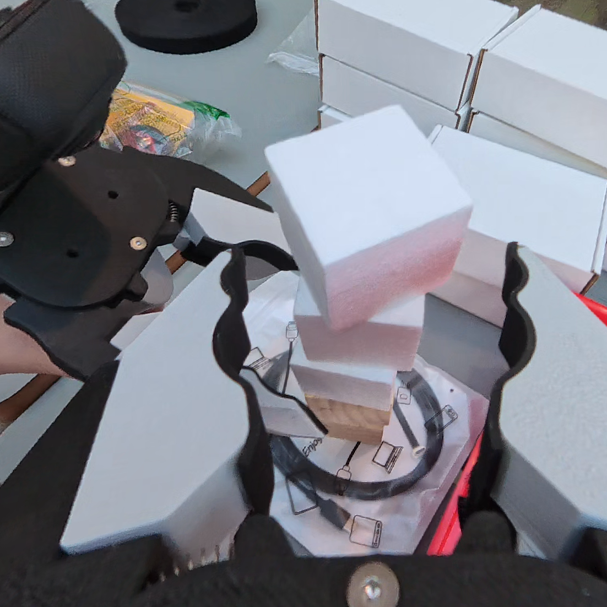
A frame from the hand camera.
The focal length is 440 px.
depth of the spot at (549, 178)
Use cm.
32.0
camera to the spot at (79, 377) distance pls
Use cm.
17.9
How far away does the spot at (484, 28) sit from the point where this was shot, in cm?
34.6
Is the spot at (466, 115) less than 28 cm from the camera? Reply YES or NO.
NO
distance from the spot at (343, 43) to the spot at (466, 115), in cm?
13.2
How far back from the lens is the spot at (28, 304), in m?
0.178
